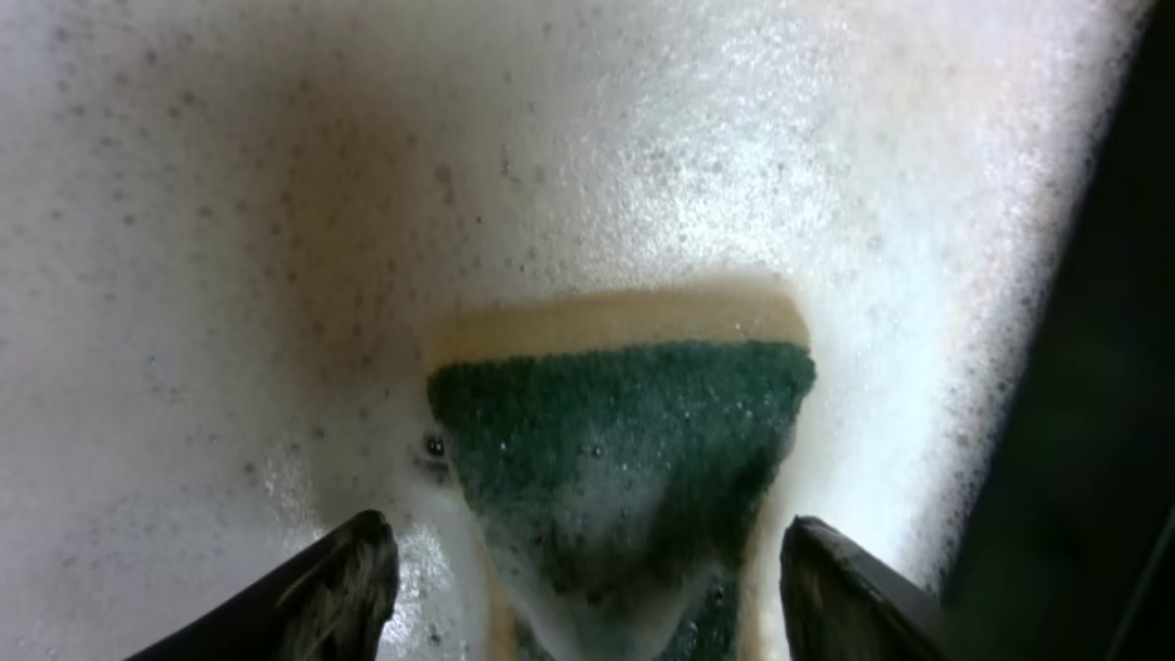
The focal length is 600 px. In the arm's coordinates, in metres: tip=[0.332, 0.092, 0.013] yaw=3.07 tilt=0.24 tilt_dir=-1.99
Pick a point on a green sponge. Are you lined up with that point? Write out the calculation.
Green sponge: pixel (625, 441)
Going straight down, the gripper lands at: (584, 543)
Offset right in the image ≈ 0.006 m
Offset up in the image ≈ 0.018 m
Image right, in the arm's axes = (cos(yaw), sin(yaw)) = (cos(3.07), sin(3.07)) = (-0.997, 0.072)
Image up, in the arm's axes = (-sin(yaw), cos(yaw)) = (-0.072, -0.997)
Move = offset right × image right + offset up × image up = 0.006 × (-0.997, 0.072) + 0.018 × (-0.072, -0.997) = (-0.007, -0.018) m
Target = tip + move = (0.332, 0.092) + (-0.007, -0.018) = (0.325, 0.074) m
Length of the move = √((-0.007)² + (-0.018)²) = 0.019 m
Lined up (within 0.02 m)? 0.019 < 0.02, so yes
